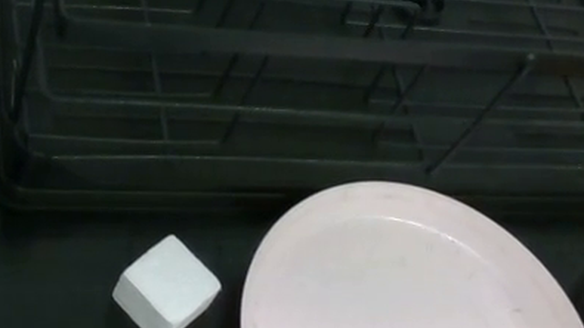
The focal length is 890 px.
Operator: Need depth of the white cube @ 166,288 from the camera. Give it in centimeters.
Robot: about 41.0cm
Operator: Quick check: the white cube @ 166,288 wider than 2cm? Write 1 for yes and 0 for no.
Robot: 1
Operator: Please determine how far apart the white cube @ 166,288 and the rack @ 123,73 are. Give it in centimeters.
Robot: about 15.0cm
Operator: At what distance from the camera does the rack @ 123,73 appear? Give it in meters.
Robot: about 0.507m
